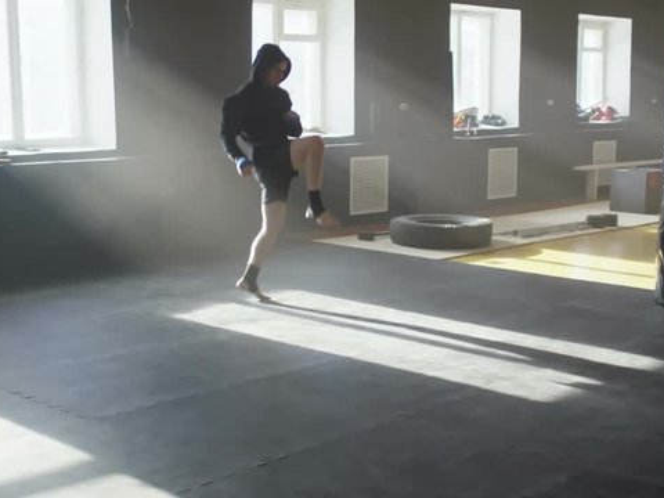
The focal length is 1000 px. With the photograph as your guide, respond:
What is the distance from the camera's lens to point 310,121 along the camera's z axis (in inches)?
369

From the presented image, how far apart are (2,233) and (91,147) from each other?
111 cm

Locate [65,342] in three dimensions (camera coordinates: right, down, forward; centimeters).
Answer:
(-129, 45, 482)

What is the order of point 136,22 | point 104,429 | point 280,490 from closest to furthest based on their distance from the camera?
point 280,490
point 104,429
point 136,22

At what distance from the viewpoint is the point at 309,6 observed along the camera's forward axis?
29.5 feet

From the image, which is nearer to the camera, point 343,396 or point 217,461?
point 217,461

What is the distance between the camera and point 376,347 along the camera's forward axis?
15.5ft

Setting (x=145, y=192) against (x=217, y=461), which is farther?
(x=145, y=192)

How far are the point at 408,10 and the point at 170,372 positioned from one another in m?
5.94

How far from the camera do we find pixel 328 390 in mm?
4008

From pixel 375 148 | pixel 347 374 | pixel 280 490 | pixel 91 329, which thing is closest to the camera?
pixel 280 490

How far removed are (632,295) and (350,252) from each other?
2.35m

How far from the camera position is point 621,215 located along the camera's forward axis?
977 centimetres

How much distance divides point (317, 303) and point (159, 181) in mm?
2314

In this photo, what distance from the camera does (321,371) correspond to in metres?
4.29

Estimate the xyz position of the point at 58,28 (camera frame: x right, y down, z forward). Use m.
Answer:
(-1.97, -1.59, 7.18)

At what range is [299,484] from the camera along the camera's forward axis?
118 inches

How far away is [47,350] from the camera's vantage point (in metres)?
4.65

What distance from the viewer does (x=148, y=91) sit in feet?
24.3

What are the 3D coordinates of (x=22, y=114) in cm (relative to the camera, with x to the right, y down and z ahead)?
(-220, -96, 707)

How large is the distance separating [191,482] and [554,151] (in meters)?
8.94

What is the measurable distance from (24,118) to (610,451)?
5178 millimetres

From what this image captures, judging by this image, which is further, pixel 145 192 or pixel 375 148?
pixel 375 148
